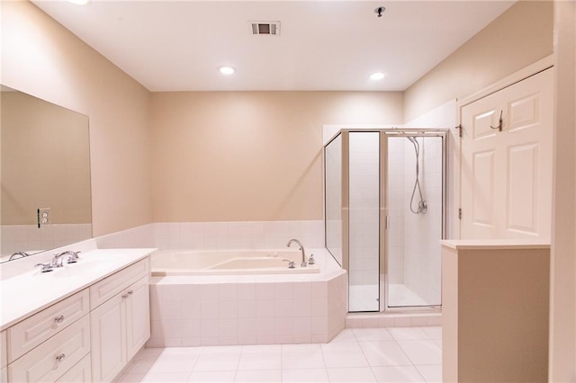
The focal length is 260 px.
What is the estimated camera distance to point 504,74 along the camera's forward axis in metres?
1.86

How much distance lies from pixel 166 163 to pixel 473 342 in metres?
3.40

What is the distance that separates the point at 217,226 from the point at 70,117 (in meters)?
1.86

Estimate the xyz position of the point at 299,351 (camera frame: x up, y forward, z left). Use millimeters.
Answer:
(-1294, 2123, -91)

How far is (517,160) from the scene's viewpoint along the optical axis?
1.77 metres

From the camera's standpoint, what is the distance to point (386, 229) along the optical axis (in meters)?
2.60

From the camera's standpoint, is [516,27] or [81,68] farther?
[81,68]

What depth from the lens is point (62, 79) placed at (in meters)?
1.98

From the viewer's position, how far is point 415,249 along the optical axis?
298cm

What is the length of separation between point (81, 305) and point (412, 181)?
312 centimetres

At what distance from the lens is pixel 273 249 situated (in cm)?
335

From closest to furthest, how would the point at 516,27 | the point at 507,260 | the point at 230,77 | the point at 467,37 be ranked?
the point at 507,260 → the point at 516,27 → the point at 467,37 → the point at 230,77

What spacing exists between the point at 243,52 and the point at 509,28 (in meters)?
2.01

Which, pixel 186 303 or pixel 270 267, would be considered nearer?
pixel 186 303

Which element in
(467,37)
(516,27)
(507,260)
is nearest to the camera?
(507,260)

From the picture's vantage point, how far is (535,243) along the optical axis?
4.46ft

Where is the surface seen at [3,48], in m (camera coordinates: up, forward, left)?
(0.84, 1.55, 1.67)

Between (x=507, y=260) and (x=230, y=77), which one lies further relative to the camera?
(x=230, y=77)

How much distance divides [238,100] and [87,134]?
169 centimetres

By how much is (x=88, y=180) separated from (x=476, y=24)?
3325 millimetres

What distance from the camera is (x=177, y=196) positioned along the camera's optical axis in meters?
3.37

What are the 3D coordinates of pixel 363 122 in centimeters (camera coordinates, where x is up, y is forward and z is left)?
(89, 342, -97)

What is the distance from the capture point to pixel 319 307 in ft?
7.39
